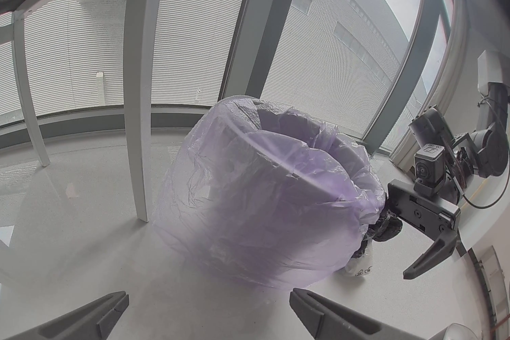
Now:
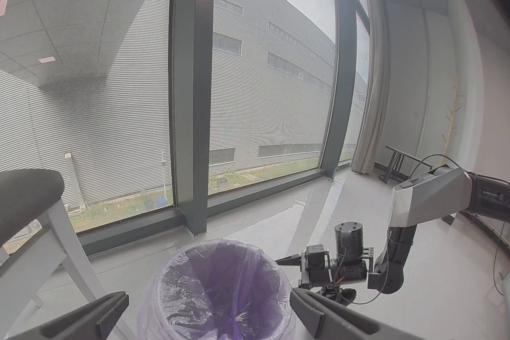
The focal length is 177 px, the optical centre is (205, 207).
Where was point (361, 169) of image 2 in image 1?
[398, 163]
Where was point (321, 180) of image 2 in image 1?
hidden
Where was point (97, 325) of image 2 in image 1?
on the gripper
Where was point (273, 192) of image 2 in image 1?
hidden
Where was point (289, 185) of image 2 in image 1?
hidden
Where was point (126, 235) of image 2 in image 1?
[160, 118]
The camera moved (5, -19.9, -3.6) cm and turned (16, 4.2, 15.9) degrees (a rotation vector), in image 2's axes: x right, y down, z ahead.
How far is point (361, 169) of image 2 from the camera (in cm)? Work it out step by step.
Match in image 1: (398, 163)
Lens distortion: too large to triangulate
Depth ≈ 166.3 cm
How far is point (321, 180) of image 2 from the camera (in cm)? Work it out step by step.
Match in image 1: hidden, so can't triangulate
Depth ≈ 133.5 cm
